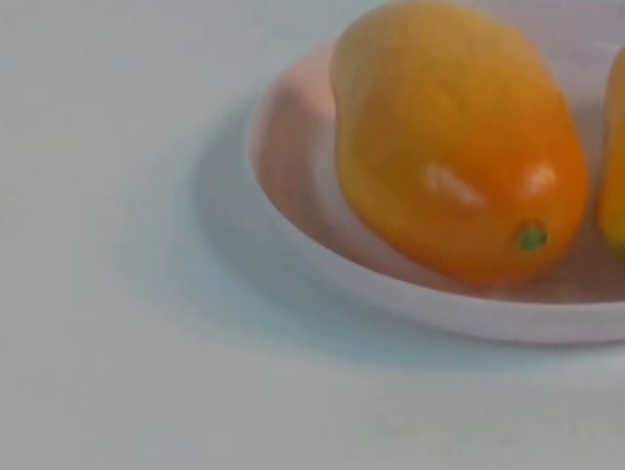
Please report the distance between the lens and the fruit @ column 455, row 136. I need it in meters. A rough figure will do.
About 0.30 meters.
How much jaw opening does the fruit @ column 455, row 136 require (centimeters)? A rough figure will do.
About 7 centimeters.
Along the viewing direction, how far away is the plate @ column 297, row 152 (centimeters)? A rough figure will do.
About 38 centimeters.
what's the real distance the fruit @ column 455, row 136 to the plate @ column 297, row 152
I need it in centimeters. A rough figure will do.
About 9 centimeters.
